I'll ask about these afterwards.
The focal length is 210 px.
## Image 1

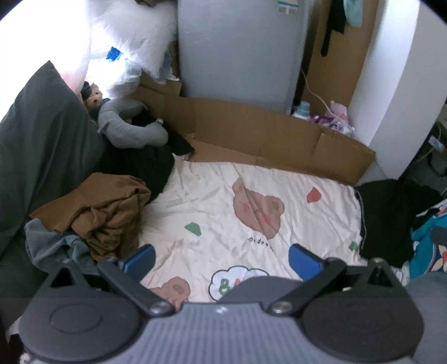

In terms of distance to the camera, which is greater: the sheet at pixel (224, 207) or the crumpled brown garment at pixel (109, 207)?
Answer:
the sheet
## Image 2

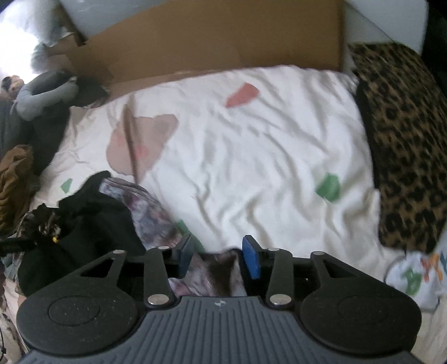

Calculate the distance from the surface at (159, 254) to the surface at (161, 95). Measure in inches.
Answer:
about 19.1 inches
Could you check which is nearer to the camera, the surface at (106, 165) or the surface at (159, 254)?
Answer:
the surface at (159, 254)
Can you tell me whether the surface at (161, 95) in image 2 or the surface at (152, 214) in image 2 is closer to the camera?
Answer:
the surface at (152, 214) in image 2
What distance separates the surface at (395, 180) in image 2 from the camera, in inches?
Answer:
about 8.3 inches
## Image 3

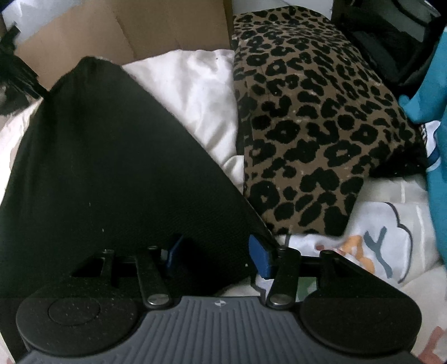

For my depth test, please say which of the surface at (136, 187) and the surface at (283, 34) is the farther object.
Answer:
the surface at (283, 34)
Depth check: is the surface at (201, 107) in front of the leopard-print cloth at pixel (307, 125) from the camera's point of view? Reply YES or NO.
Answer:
NO
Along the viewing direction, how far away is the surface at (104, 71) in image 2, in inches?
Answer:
about 24.2 inches
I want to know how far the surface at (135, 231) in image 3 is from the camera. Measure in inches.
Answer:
about 6.4 inches
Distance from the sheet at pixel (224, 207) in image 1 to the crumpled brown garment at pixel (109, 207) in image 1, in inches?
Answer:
about 14.2 inches
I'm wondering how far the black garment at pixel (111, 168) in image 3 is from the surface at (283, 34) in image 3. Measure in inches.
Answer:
about 10.4 inches
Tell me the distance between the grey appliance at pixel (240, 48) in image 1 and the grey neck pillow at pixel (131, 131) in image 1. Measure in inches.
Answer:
about 19.2 inches
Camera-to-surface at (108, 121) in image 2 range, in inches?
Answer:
about 18.9 inches
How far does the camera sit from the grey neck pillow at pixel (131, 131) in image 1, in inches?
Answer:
about 25.5 inches
